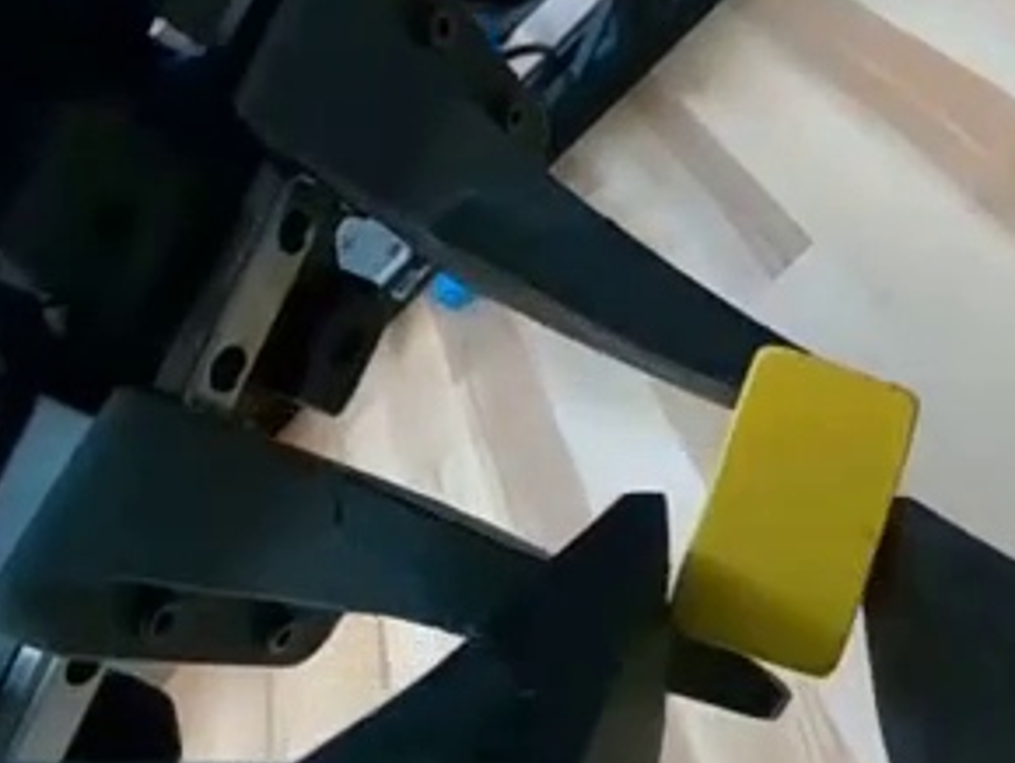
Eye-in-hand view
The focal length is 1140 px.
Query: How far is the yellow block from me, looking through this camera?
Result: 9.8 centimetres
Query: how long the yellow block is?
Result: 2.6 centimetres
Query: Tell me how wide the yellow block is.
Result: 1.5 centimetres
